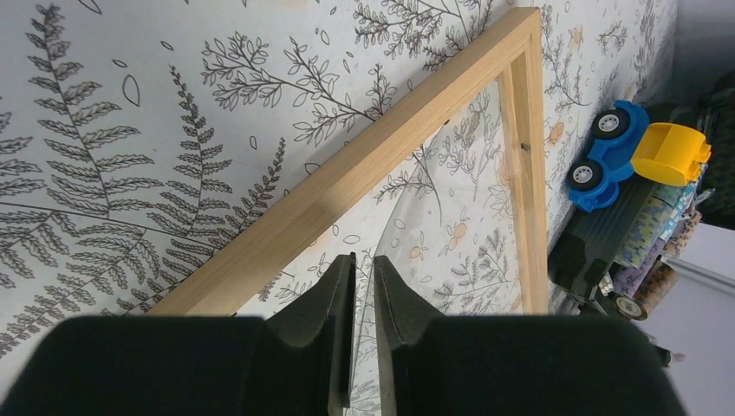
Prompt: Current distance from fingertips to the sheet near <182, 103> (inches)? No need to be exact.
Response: approximately 3 inches

